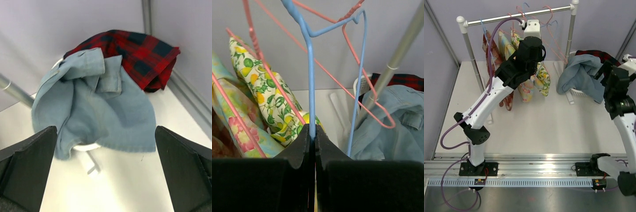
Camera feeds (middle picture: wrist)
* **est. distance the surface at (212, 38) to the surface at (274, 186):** 0.565 metres.
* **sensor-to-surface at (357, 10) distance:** 0.453 metres.
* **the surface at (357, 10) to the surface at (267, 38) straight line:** 0.261 metres.
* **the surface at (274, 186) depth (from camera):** 0.031 metres.
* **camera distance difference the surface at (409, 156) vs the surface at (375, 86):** 0.107 metres.
